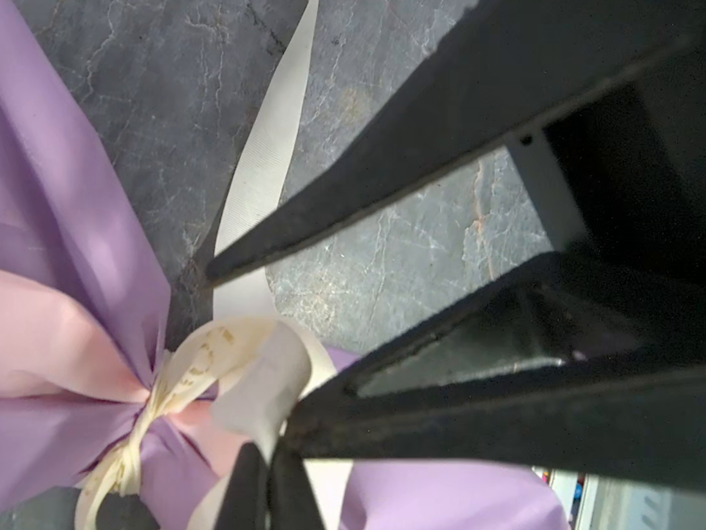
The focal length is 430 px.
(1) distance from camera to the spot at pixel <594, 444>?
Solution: 0.073 m
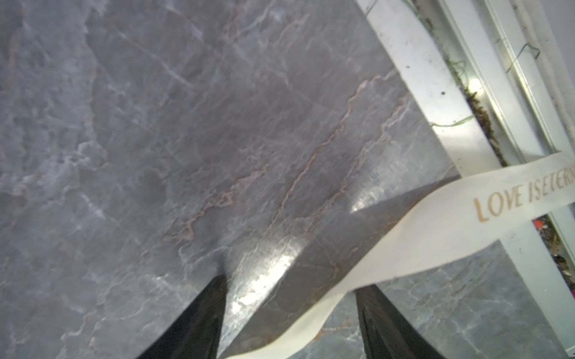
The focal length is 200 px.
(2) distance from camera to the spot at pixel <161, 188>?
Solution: 0.081 m
